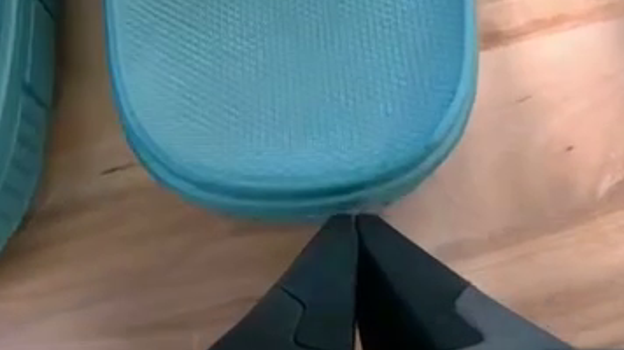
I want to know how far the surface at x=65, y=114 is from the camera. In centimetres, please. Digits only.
14.0
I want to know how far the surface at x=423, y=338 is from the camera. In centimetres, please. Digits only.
6.5
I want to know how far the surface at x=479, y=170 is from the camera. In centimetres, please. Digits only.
13.4
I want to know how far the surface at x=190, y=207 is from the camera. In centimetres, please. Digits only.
13.4
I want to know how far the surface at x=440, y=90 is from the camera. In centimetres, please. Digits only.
10.0
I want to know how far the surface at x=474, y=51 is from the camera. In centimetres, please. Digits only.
10.1
